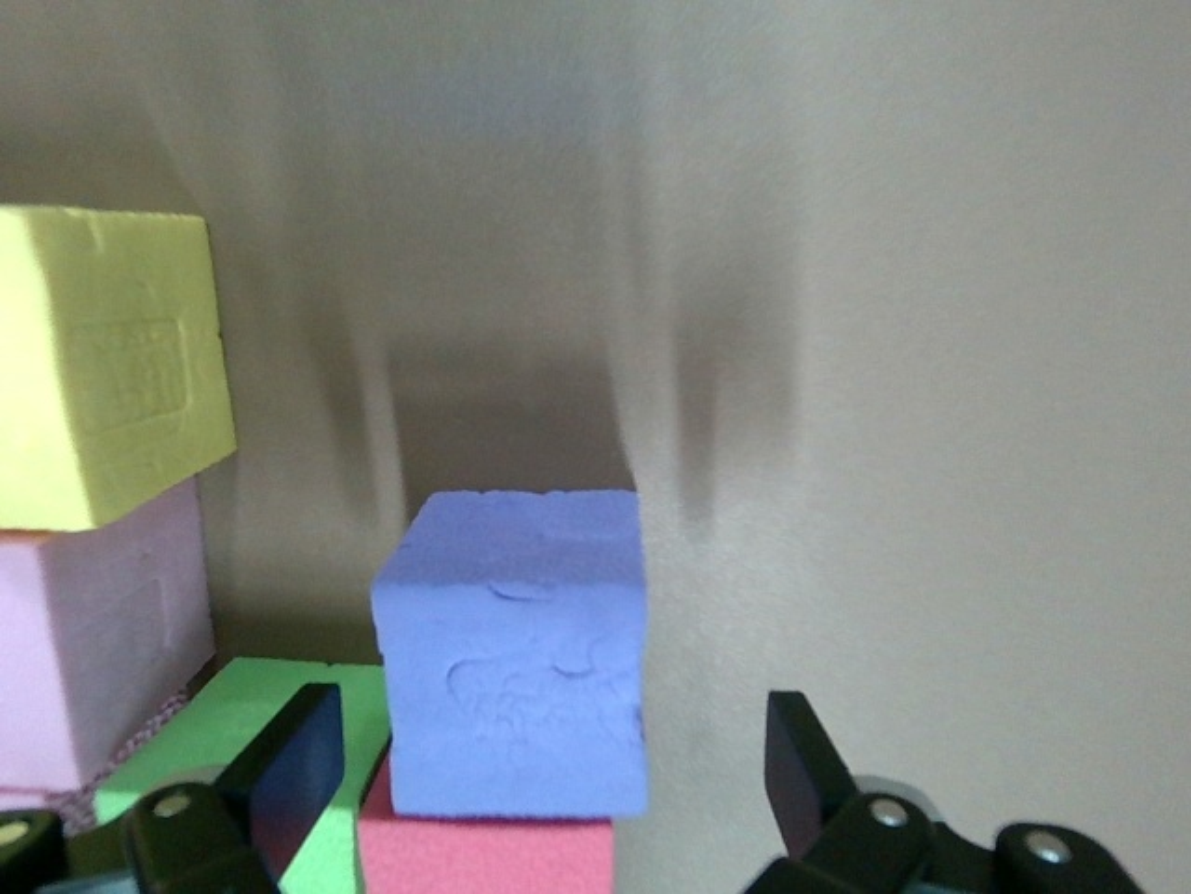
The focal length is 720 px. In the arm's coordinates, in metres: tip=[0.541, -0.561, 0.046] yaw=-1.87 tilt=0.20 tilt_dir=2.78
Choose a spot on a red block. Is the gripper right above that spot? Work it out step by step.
Red block: pixel (484, 853)
Where the gripper would land: (556, 728)
Gap right in the picture ≈ -0.016 m
Gap up in the picture ≈ -0.023 m
Picture right, in the arm's axes = (cos(yaw), sin(yaw)) = (cos(-1.87), sin(-1.87)) = (-0.295, -0.956)
Picture up, in the arm's axes = (-sin(yaw), cos(yaw)) = (0.956, -0.295)
Move = gap right × picture right + gap up × picture up = -0.016 × (-0.295, -0.956) + (-0.023) × (0.956, -0.295) = (-0.017, 0.022) m
Goal = tip + move = (0.541, -0.561) + (-0.017, 0.022) = (0.524, -0.539) m
Length of the move = √((-0.017)² + 0.022²) = 0.028 m
Lined up (within 0.02 m)? 0.028 ≥ 0.02, so no
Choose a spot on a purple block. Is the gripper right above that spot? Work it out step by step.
Purple block: pixel (512, 652)
Where the gripper would land: (556, 728)
Gap right in the picture ≈ -0.006 m
Gap up in the picture ≈ 0.031 m
Picture right, in the arm's axes = (cos(yaw), sin(yaw)) = (cos(-1.87), sin(-1.87)) = (-0.295, -0.956)
Picture up, in the arm's axes = (-sin(yaw), cos(yaw)) = (0.956, -0.295)
Move = gap right × picture right + gap up × picture up = -0.006 × (-0.295, -0.956) + 0.031 × (0.956, -0.295) = (0.031, -0.003) m
Goal = tip + move = (0.541, -0.561) + (0.031, -0.003) = (0.572, -0.564) m
Length of the move = √(0.031² + (-0.003)²) = 0.031 m
Lined up (within 0.02 m)? 0.031 ≥ 0.02, so no
